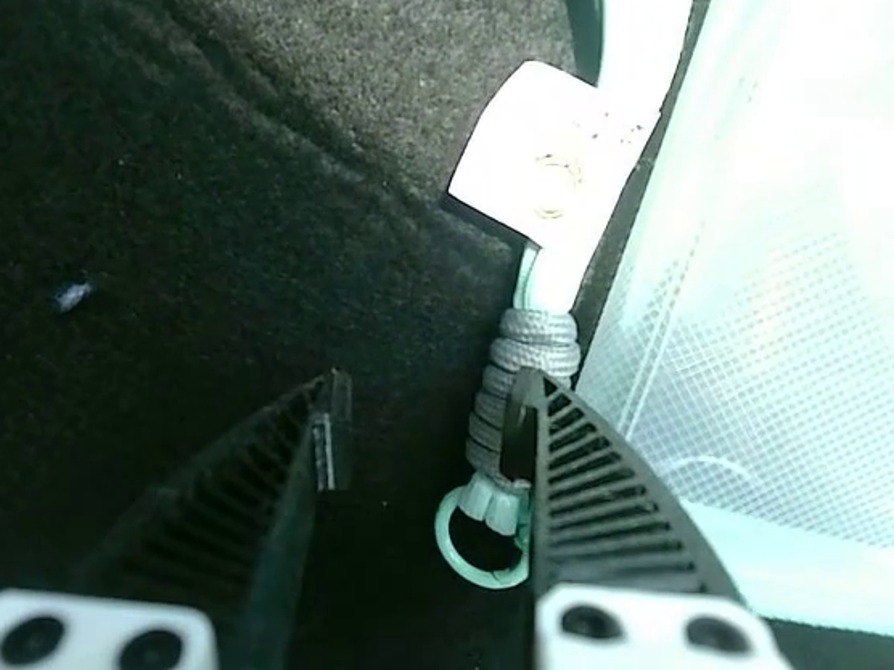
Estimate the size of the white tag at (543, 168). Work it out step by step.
Physical size ≈ 3.0 cm
Edges: (515, 228), (585, 83)
Size in the image = √((585 - 515)² + (228 - 83)²) = 161 px
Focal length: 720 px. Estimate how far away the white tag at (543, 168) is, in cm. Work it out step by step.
Depth = focal length · physical size / size in the image = 720 · 3.0 / 161 = 13.4 cm
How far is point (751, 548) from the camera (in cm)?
15.6
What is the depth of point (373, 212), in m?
0.145
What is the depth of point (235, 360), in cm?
15.4
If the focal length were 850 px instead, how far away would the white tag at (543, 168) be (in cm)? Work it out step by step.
Depth = focal length · physical size / size in the image = 850 · 3.0 / 161 = 15.8 cm
